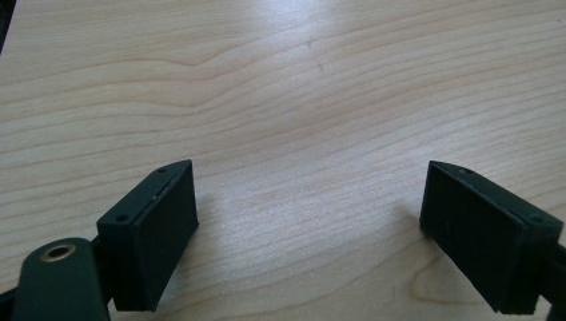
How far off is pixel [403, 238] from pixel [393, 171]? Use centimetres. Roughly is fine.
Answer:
A straight line from pixel [393, 171] to pixel [403, 238] would be 3 centimetres long.
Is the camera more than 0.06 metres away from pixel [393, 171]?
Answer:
Yep
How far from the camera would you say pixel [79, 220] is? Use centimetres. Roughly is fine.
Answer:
Looking through the camera, pixel [79, 220] is about 11 centimetres away.
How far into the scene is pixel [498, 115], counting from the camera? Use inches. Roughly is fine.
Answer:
Pixel [498, 115] has a depth from the camera of 5 inches.
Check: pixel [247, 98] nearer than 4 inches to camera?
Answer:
Nope
